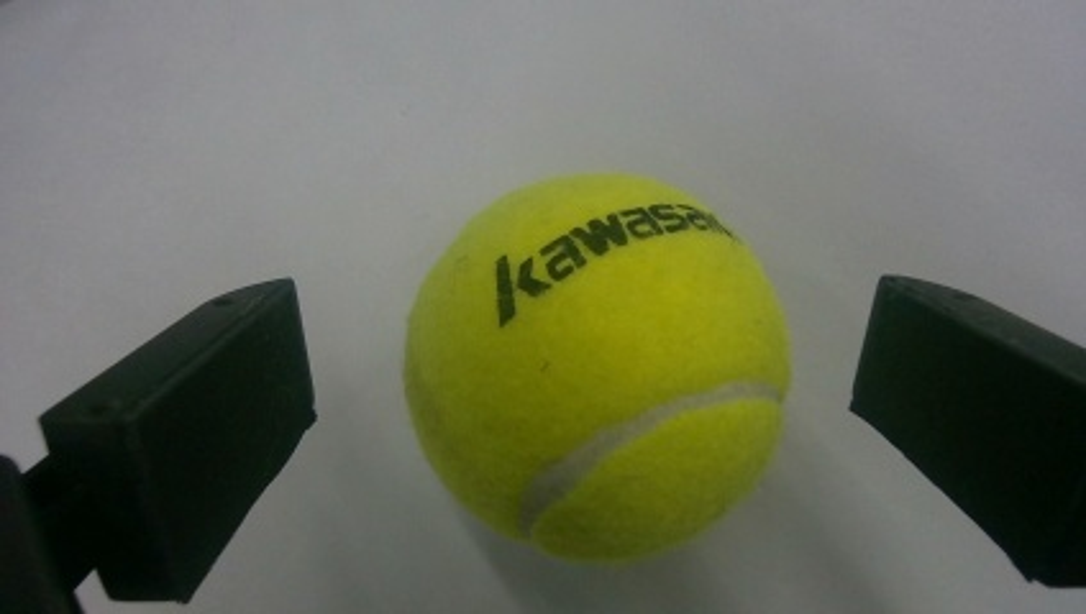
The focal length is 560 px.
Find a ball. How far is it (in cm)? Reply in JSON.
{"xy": [595, 364], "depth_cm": 7.3}
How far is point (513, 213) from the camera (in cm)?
8.7
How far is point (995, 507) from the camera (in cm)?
6.9
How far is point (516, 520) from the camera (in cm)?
8.3
